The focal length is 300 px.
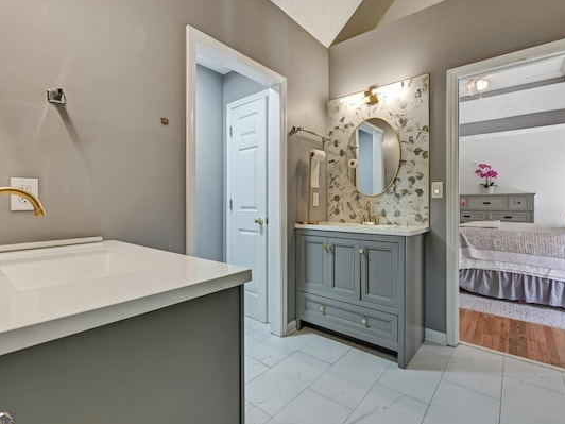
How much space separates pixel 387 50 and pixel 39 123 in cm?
248

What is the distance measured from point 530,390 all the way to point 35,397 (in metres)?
2.28

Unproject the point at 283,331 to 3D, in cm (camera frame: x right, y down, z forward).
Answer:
(1, 95, 240)

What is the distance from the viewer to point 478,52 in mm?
2065

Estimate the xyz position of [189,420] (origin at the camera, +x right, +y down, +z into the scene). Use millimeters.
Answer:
(-222, 497, 721)

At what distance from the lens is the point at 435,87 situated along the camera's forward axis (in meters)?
2.24

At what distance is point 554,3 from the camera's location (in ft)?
5.89

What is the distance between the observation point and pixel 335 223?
2.72 m

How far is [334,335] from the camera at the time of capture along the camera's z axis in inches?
94.8

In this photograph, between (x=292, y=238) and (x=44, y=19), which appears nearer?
(x=44, y=19)

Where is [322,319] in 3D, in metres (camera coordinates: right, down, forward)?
(0.32, 0.85, 2.36)

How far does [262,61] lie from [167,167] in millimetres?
1176

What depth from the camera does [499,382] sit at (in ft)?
5.80

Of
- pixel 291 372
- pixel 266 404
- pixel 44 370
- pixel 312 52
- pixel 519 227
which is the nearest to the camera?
pixel 44 370

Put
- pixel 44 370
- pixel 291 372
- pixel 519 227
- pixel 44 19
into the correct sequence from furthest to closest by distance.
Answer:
1. pixel 519 227
2. pixel 291 372
3. pixel 44 19
4. pixel 44 370

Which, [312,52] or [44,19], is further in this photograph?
[312,52]

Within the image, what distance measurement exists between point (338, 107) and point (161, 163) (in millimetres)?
1824

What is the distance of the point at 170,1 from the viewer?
165 centimetres

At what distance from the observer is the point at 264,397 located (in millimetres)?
1657

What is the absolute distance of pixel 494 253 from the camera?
325 centimetres

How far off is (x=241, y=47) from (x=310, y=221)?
1480 millimetres

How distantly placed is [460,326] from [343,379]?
1370 mm

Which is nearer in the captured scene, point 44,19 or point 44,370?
point 44,370
